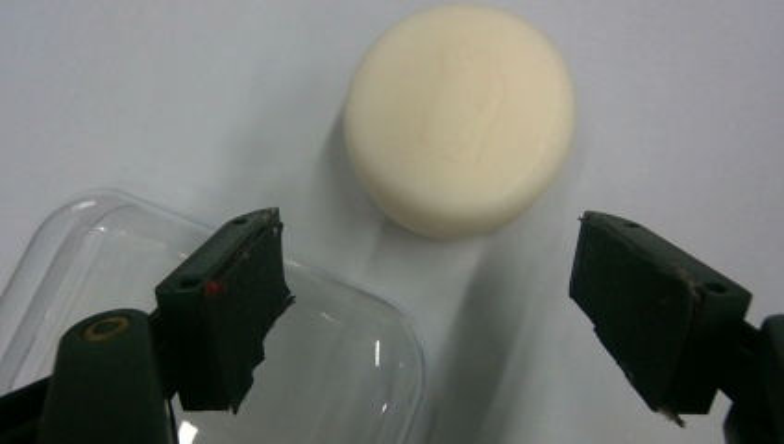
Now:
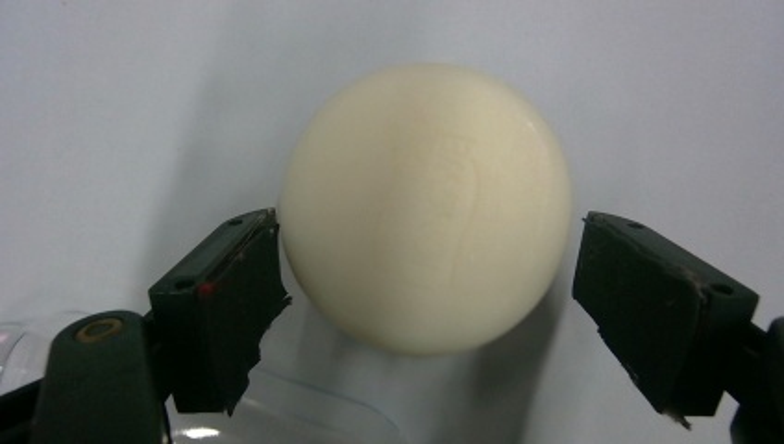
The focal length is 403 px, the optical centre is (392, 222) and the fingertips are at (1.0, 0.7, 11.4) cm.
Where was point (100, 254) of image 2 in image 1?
[179, 157]
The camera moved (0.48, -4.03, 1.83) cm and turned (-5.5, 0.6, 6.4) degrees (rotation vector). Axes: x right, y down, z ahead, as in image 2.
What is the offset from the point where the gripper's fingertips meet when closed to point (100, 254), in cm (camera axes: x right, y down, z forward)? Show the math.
Same point in image 1: (179, 157)
Lens distortion: small
Without the rotation = (179, 157) rotated by (5.5, -0.6, -6.4) degrees = (162, 141)
Shift in y = 141 - 254 = -113 px
Pixels from centre = 141 - 222 = -81 px
Depth = (focal length · move down - pixels from centre · move ahead) / shift = (403 · (-4.03) - (-81) · 1.83) / (-113) = (-1624.09 - (-148.23)) / (-113) = -1475.86 / (-113) = 13.1 cm
Right of the camera = (x - centre x) · depth / focal length = (100 - 392) · 13.1 / 403 = -9.5 cm
Down from the camera = (y - centre y) · depth / focal length = (254 - 222) · 13.1 / 403 = 1.0 cm
Offset = (right, down, depth) - fingertips = (-9.5, 1.0, 13.1) - (1.0, 0.7, 11.4) = (-10.5, 0.3, 1.7) cm
Between the fingers? no
